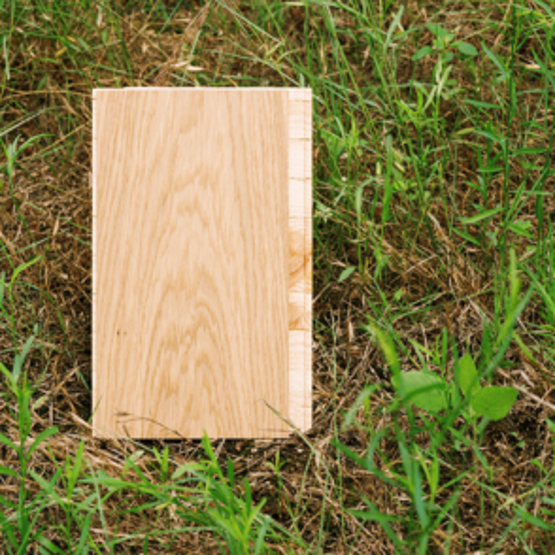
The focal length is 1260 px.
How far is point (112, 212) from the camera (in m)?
1.08
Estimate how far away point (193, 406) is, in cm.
106.3
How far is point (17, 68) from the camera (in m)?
1.22
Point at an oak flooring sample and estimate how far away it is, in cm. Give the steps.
Position in the image: (202, 263)
Edges: (199, 437), (202, 89)
Size in the image = sqrt((202 - 199)**2 + (437 - 89)**2) = 348 px
Physical size ~ 29.5 cm
Distance from the camera = focal length * physical size / size in the image = 1260 * 29.5 / 348 = 106.8 cm
